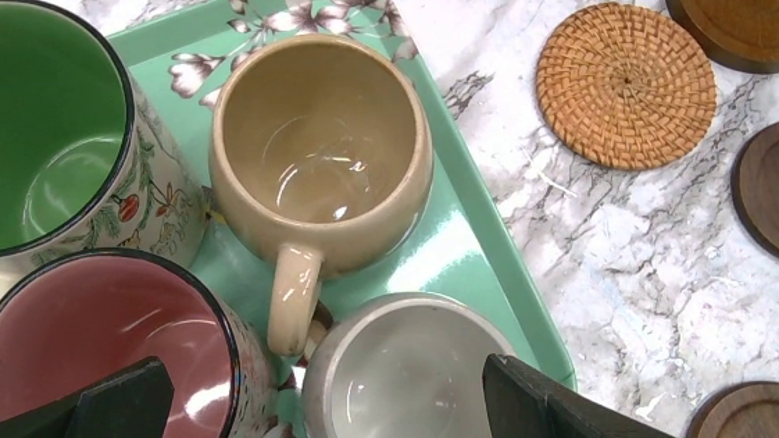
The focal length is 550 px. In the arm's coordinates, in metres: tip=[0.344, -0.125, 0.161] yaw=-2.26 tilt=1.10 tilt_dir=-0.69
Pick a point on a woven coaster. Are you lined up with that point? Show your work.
Woven coaster: pixel (626, 91)
Where the gripper would land, going straight down: (332, 383)
Offset right in the image ≈ 0.170 m
Offset up in the image ≈ 0.175 m
Image right, in the arm's axes = (cos(yaw), sin(yaw)) = (cos(-2.26), sin(-2.26)) = (-0.636, -0.772)
Image up, in the arm's axes = (-sin(yaw), cos(yaw)) = (0.772, -0.636)
Move = offset right · image right + offset up · image up = 0.170 · (-0.636, -0.772) + 0.175 · (0.772, -0.636) = (0.027, -0.243) m
Goal = tip + move = (0.344, -0.125) + (0.027, -0.243) = (0.371, -0.368) m
Length of the move = √(0.027² + (-0.243)²) = 0.244 m
Lined up (within 0.02 m)? 0.244 ≥ 0.02, so no
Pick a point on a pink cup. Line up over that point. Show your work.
Pink cup: pixel (99, 310)
Where the gripper would land, going straight down: (332, 383)
Offset right in the image ≈ -0.088 m
Offset up in the image ≈ 0.027 m
Image right, in the arm's axes = (cos(yaw), sin(yaw)) = (cos(-2.26), sin(-2.26)) = (-0.636, -0.772)
Image up, in the arm's axes = (-sin(yaw), cos(yaw)) = (0.772, -0.636)
Move = offset right · image right + offset up · image up = -0.088 · (-0.636, -0.772) + 0.027 · (0.772, -0.636) = (0.077, 0.051) m
Goal = tip + move = (0.344, -0.125) + (0.077, 0.051) = (0.421, -0.074) m
Length of the move = √(0.077² + 0.051²) = 0.092 m
Lined up before moving (within 0.02 m)? 0.092 ≥ 0.02, so no
